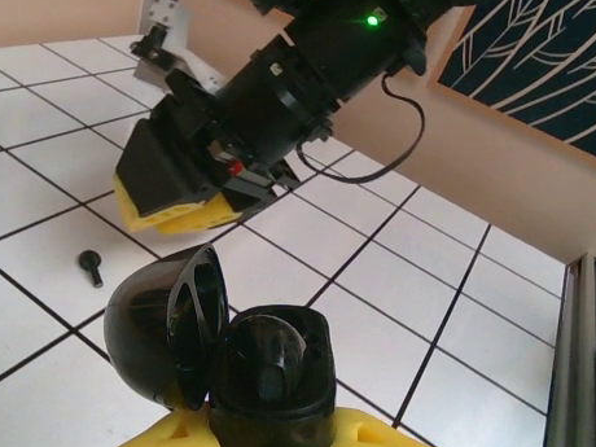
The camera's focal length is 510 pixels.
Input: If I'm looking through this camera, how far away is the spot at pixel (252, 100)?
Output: 29.1 centimeters
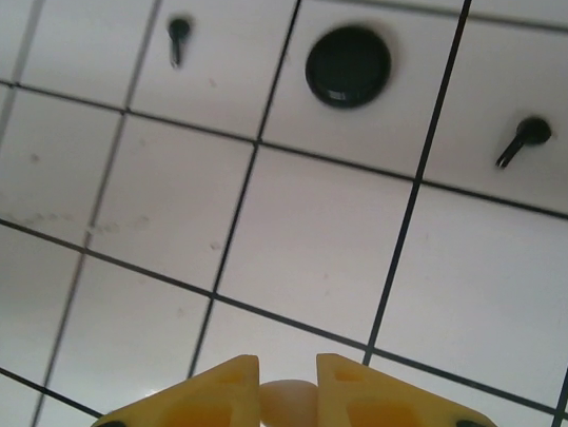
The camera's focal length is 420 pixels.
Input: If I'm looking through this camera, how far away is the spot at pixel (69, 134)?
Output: 29.6 centimeters
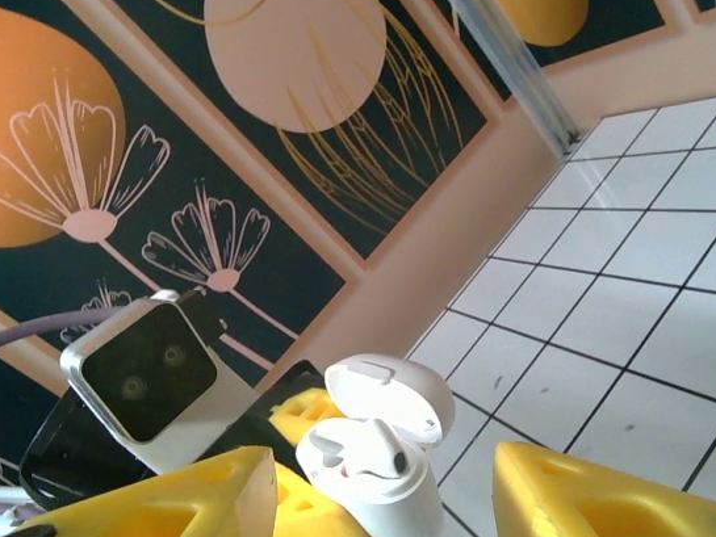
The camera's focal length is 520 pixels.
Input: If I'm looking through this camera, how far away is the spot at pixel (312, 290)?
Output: 74.7 centimeters
